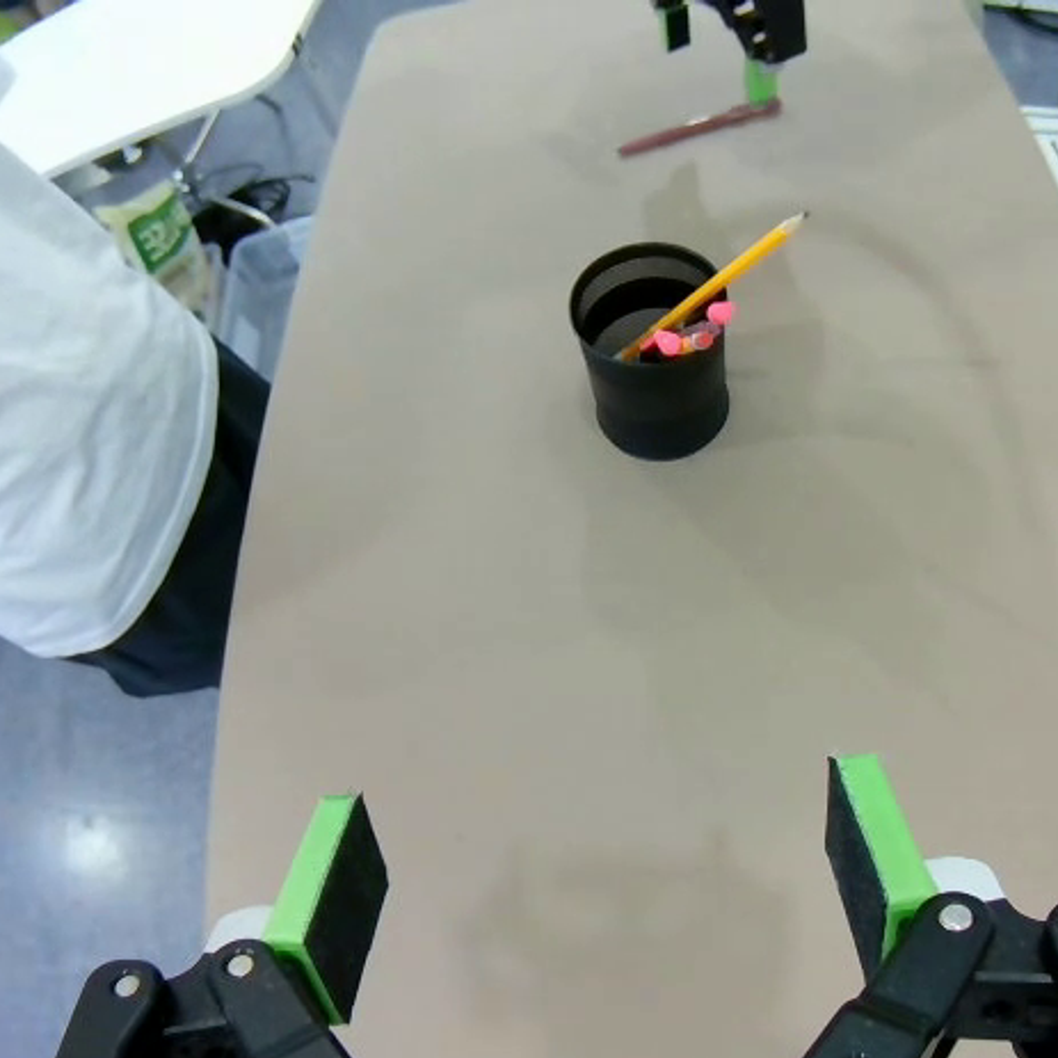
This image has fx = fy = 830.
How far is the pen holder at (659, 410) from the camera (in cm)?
48.2
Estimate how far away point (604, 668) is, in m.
0.454
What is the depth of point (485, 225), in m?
0.589
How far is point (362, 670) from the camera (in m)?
0.476
